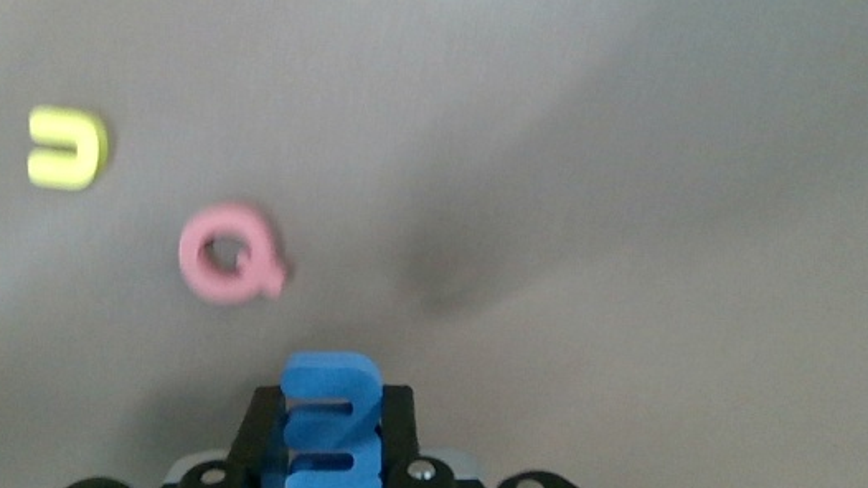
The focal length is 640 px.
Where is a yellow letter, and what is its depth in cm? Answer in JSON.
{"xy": [68, 167], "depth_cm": 21.6}
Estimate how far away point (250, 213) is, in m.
0.219
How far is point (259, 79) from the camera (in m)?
0.218
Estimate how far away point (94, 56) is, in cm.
21.8
